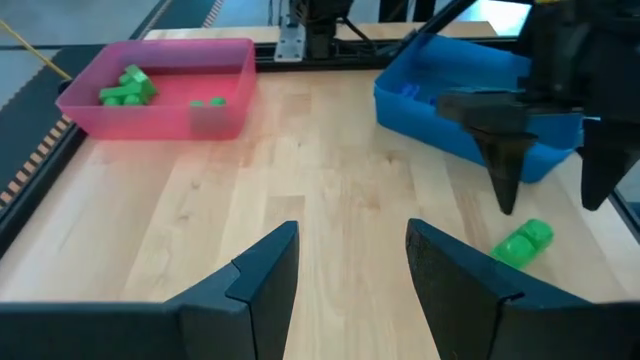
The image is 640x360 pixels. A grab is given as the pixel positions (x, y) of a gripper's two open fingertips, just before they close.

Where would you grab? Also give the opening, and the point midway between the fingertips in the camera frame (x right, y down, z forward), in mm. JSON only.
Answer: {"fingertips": [[498, 232], [539, 271]], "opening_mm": 53, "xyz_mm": [209, 72, 342]}

